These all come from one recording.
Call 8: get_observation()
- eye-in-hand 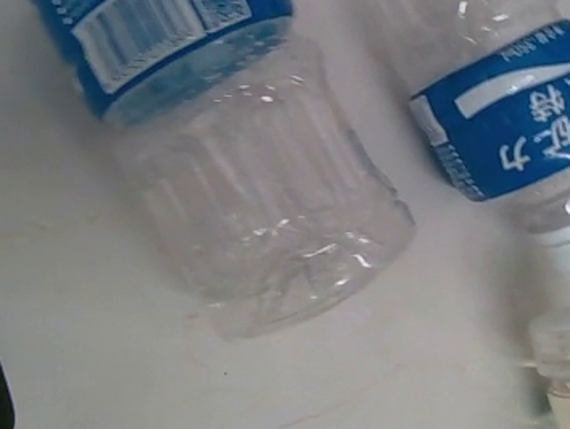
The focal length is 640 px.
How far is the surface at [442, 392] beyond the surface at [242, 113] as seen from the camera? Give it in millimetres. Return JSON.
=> {"result_mm": 80}
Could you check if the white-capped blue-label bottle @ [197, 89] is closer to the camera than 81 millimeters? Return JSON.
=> {"result": false}
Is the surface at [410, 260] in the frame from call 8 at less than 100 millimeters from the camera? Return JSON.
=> {"result": false}
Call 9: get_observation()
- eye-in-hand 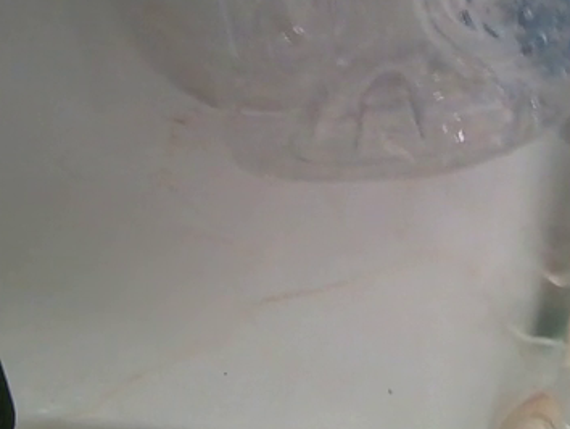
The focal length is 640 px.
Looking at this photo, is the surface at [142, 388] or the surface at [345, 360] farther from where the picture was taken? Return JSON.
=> {"result": "surface at [345, 360]"}
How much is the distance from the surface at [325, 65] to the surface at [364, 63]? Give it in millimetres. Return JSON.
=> {"result_mm": 12}
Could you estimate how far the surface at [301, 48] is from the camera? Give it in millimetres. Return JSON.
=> {"result_mm": 139}
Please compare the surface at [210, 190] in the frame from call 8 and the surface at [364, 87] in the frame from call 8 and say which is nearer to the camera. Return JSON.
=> {"result": "surface at [210, 190] in the frame from call 8"}
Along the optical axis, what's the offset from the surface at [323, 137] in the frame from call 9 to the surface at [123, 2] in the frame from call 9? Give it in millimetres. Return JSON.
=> {"result_mm": -33}
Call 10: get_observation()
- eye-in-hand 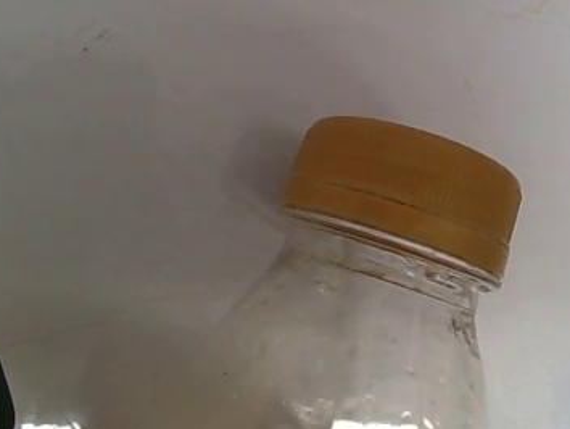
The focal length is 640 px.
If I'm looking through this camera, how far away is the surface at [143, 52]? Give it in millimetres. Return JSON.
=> {"result_mm": 114}
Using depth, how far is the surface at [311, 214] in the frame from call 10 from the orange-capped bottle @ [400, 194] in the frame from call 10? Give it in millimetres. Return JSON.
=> {"result_mm": 16}
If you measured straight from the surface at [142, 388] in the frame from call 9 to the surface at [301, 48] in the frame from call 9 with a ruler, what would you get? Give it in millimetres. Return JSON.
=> {"result_mm": 79}
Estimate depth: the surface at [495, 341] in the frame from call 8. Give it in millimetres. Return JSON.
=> {"result_mm": 251}
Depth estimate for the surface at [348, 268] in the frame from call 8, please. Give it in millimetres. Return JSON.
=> {"result_mm": 160}
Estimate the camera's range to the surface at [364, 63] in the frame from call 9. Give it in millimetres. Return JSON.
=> {"result_mm": 151}
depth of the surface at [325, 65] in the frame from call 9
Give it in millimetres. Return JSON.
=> {"result_mm": 144}
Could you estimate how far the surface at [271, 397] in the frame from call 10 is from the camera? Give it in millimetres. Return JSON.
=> {"result_mm": 101}
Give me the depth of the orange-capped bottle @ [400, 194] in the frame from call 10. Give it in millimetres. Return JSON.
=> {"result_mm": 99}
